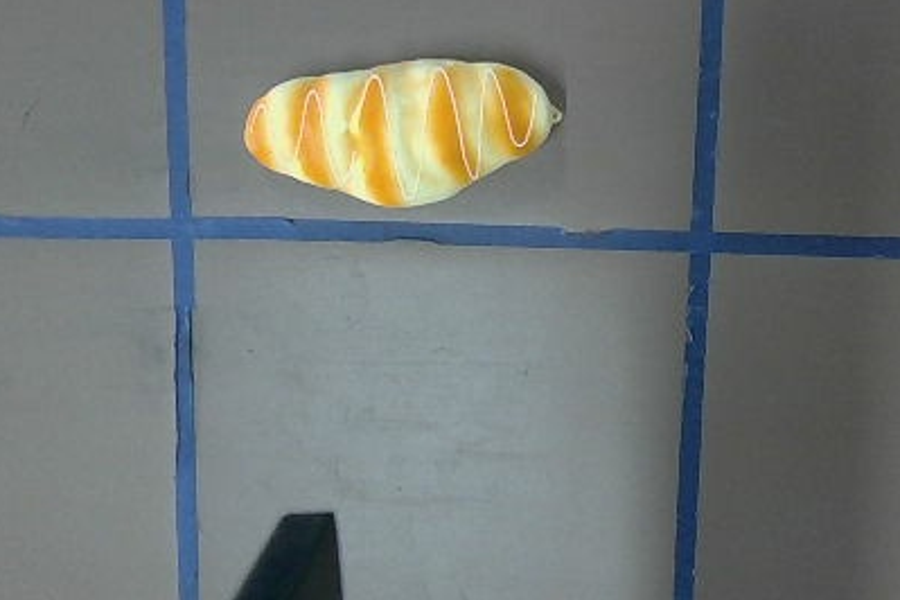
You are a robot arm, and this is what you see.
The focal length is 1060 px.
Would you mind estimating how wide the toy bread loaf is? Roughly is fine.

Roughly 6 centimeters.

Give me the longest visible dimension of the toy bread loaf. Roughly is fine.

Probably 13 centimeters.

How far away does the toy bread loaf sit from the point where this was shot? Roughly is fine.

The camera is 44 centimeters from the toy bread loaf.

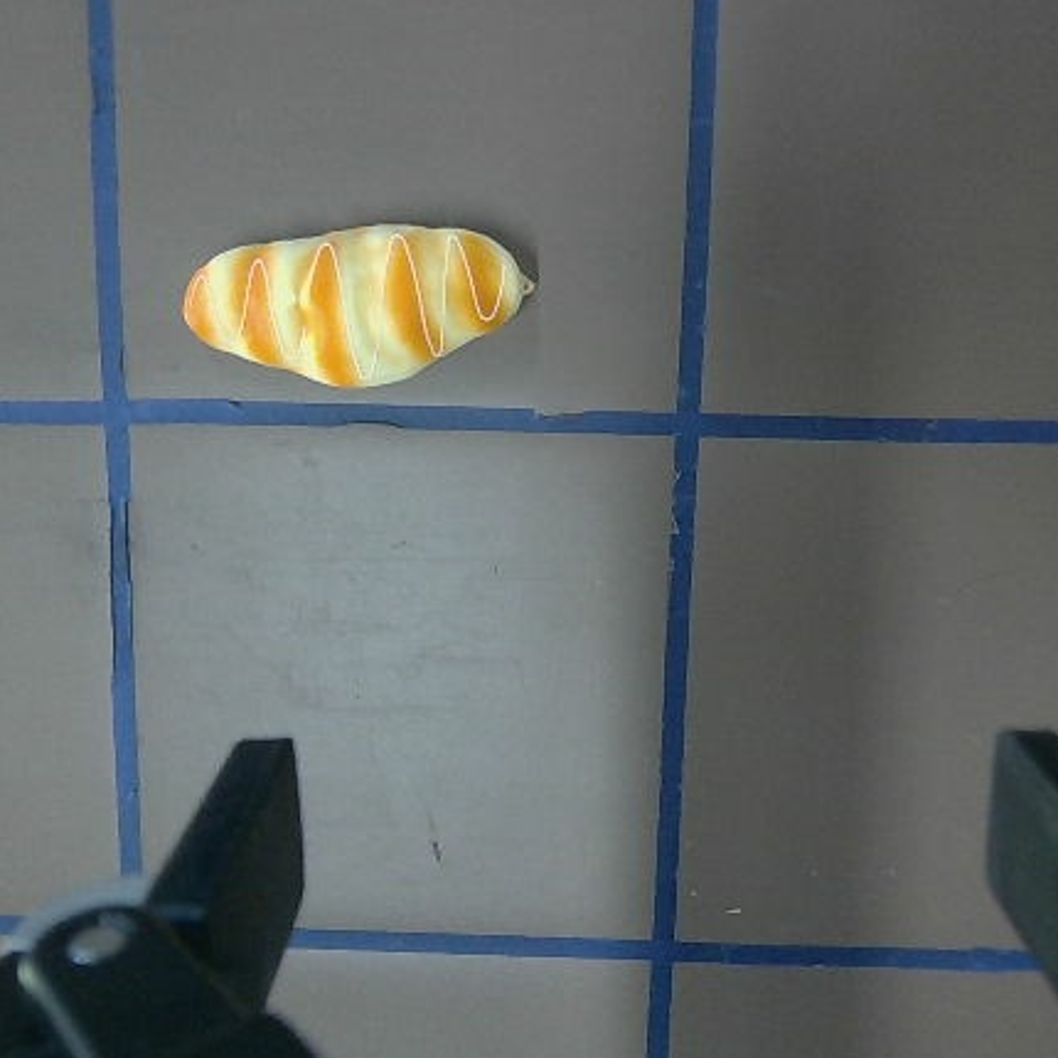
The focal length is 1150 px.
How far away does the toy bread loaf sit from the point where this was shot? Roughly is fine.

The camera is 44 centimeters from the toy bread loaf.

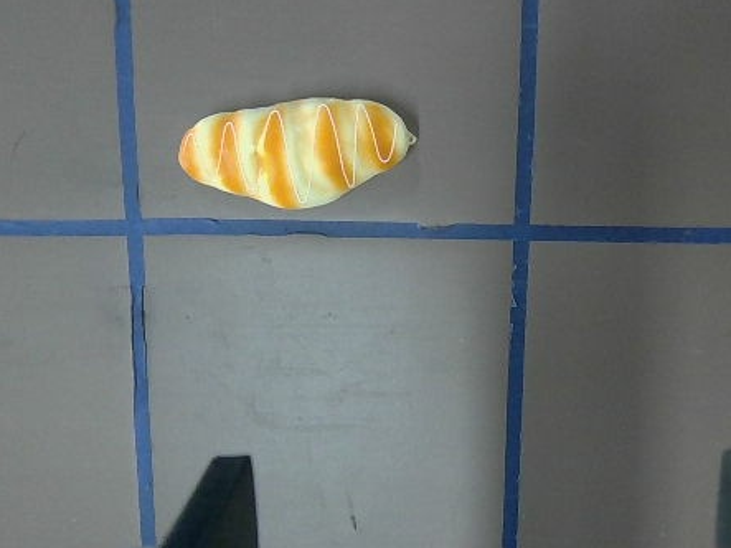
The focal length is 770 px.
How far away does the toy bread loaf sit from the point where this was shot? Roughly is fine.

The camera is 43 centimeters from the toy bread loaf.

